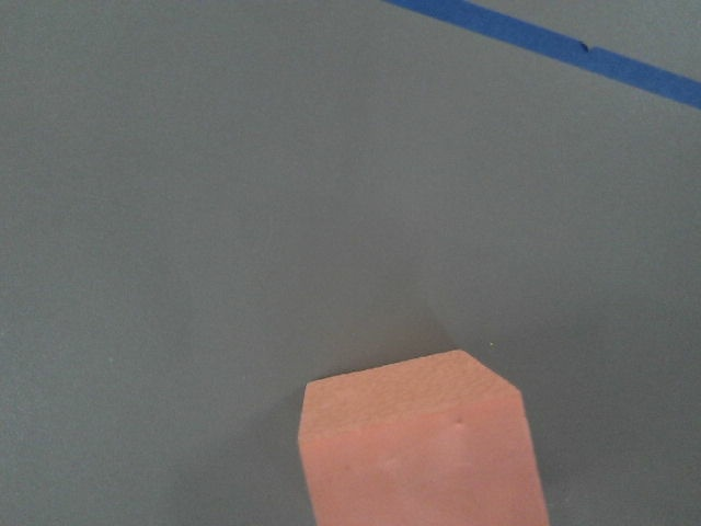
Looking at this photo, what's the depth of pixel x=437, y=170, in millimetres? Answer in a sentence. Pixel x=437, y=170 sits 196 millimetres from the camera.
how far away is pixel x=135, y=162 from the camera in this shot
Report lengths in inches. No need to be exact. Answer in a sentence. From where the picture was taken, pixel x=135, y=162 is about 7 inches away.
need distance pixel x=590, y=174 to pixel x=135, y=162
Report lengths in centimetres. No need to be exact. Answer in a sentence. In the real scene, pixel x=590, y=174 and pixel x=135, y=162 are separated by 18 centimetres, point to point.
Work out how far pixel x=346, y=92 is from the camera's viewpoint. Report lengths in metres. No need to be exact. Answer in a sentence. In this image, the depth of pixel x=346, y=92 is roughly 0.19 metres.
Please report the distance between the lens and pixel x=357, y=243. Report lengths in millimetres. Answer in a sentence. The camera is separated from pixel x=357, y=243 by 194 millimetres.
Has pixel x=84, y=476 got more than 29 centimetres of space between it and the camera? No
